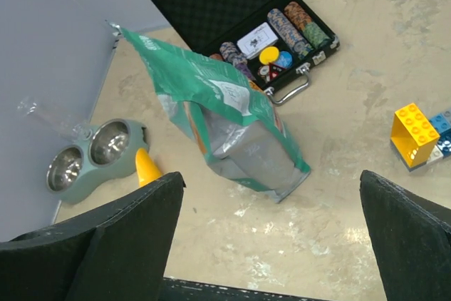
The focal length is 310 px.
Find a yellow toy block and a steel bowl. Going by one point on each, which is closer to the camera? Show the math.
Yellow toy block: at (414, 135), depth ≈ 44.0 cm
Steel bowl: at (65, 165), depth ≈ 84.3 cm
Depths: 44.0 < 84.3
Closer: yellow toy block
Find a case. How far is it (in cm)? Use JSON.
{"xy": [214, 0], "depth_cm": 74.2}
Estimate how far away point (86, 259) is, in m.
0.072
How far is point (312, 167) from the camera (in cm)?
62.2
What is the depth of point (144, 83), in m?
0.906
